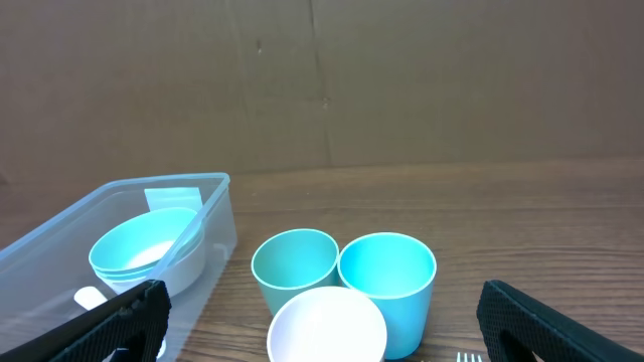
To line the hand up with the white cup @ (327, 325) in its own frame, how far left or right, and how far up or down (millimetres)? right: 5, then down: 113
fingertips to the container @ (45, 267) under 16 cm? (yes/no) no
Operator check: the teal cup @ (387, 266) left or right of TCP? right
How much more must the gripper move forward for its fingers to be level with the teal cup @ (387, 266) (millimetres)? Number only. 165
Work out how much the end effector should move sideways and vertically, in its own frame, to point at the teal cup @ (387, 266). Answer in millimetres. right: 61, then down: 124
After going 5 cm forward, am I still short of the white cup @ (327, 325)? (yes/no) yes
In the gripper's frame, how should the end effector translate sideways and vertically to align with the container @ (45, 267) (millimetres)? left: 295, then down: 159
